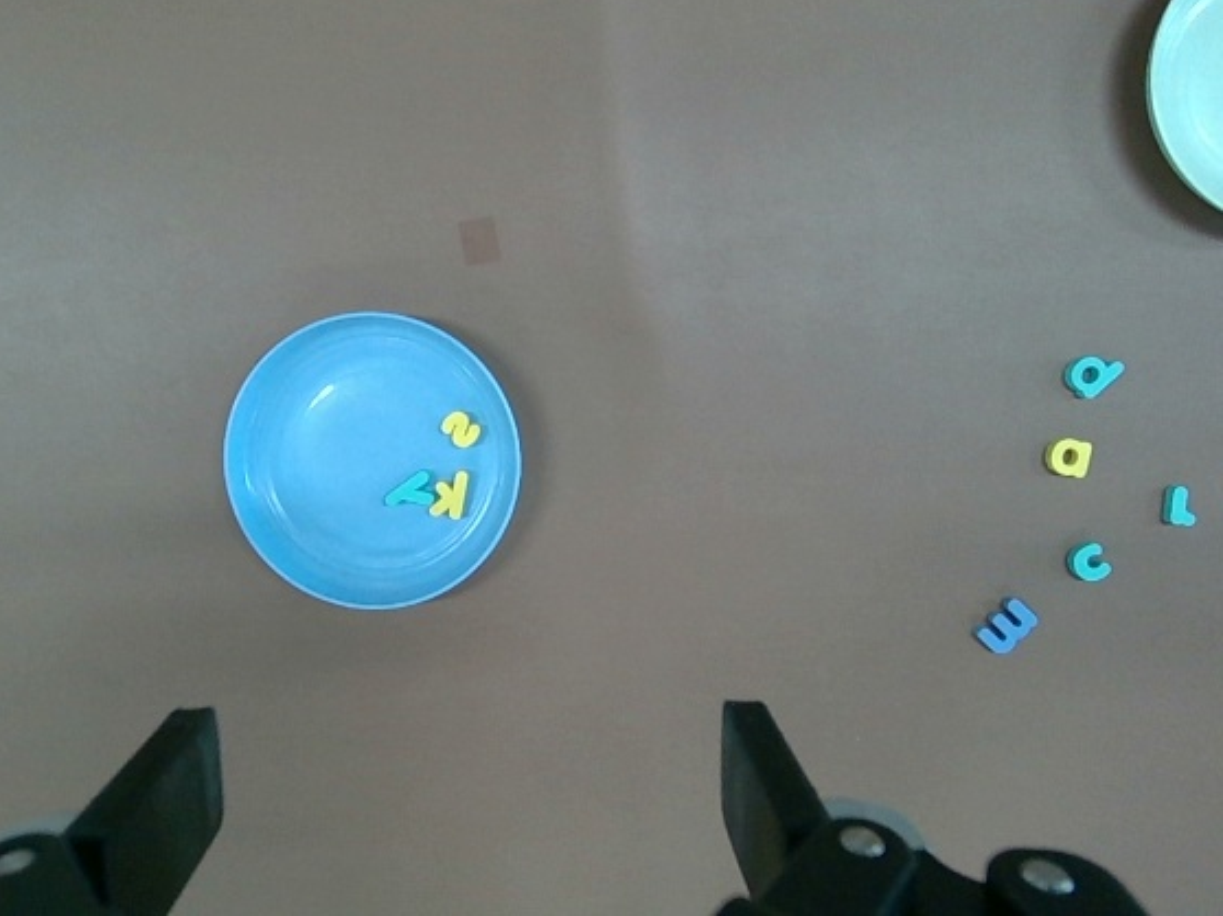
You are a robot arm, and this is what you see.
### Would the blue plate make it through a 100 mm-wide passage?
nope

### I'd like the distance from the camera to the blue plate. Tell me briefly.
The camera sees the blue plate at a depth of 585 mm.

